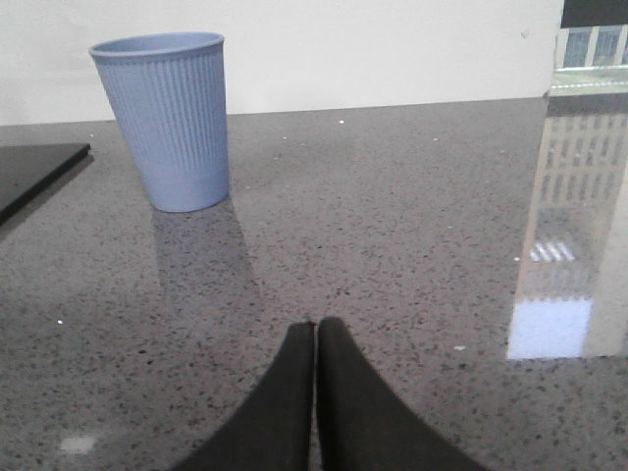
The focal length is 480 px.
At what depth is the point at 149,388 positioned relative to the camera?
196 mm

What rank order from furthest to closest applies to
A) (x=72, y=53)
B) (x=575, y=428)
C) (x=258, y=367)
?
(x=72, y=53) > (x=258, y=367) > (x=575, y=428)

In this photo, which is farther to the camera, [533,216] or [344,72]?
[344,72]

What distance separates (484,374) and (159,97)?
228mm

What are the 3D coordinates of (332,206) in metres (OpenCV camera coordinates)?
(0.010, -0.013, 0.332)

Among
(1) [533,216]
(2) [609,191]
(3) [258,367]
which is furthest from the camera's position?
(2) [609,191]

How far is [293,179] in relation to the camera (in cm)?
38.1

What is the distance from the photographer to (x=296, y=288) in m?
0.250

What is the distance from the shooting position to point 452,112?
0.505m

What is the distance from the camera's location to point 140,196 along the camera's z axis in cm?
36.6

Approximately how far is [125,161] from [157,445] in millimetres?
322

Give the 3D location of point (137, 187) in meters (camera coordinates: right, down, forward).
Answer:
(-0.143, -0.030, 0.382)

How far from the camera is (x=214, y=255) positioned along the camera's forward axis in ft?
0.929

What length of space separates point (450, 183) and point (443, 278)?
125 millimetres

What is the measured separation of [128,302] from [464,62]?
1.417 ft

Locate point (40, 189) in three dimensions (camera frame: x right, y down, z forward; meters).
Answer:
(-0.220, -0.028, 0.385)

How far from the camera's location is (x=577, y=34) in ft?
1.712

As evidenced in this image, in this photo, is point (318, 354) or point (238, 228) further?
point (238, 228)

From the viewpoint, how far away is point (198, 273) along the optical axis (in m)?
0.268

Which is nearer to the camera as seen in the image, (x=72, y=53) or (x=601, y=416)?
(x=601, y=416)

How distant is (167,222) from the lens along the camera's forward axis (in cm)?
32.5

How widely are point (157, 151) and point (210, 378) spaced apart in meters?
0.164

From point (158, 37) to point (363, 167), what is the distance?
0.591ft
